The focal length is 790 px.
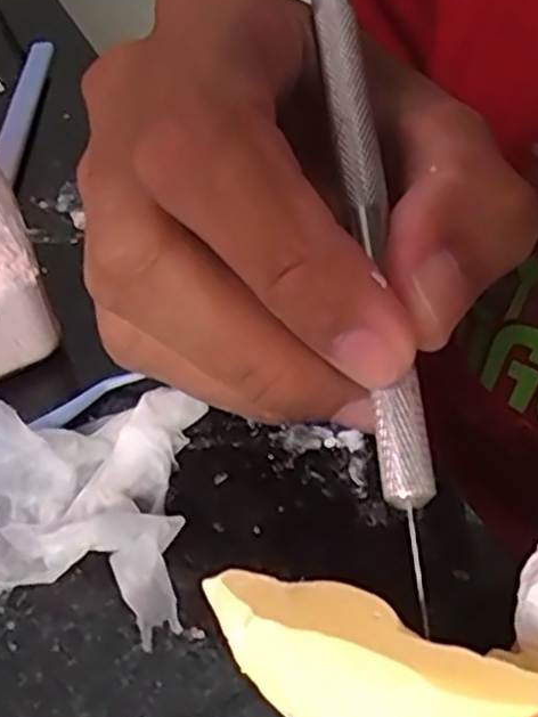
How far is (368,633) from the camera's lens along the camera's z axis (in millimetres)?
95

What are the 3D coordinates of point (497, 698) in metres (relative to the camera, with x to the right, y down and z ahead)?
(0.026, 0.038, 0.090)

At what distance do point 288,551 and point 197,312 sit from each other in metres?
0.057

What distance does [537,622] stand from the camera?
0.373ft

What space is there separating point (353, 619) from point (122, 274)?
0.194ft

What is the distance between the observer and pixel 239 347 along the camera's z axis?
0.398ft

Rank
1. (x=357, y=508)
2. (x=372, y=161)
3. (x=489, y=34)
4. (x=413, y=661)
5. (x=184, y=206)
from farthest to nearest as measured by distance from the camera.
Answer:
(x=489, y=34)
(x=357, y=508)
(x=372, y=161)
(x=184, y=206)
(x=413, y=661)

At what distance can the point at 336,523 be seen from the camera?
0.516 feet

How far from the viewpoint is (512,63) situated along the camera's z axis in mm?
231

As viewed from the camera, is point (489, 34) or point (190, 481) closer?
point (190, 481)

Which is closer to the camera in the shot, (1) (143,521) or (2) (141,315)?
(2) (141,315)

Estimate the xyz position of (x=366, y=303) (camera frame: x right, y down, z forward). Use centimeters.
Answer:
(1.4, -0.8, 11.3)

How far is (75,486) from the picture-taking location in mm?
166

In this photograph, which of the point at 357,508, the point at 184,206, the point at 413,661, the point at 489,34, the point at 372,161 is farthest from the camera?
the point at 489,34

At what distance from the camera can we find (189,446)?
173 mm

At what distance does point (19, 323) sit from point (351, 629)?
116 millimetres

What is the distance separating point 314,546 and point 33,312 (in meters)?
0.083

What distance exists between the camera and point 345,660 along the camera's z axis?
0.304 ft

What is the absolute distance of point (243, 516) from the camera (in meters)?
0.160

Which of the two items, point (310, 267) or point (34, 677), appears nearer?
point (310, 267)

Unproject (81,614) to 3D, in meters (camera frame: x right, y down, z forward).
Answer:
(-0.034, 0.047, 0.148)

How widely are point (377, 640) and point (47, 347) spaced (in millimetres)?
121

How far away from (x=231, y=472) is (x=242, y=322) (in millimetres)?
56
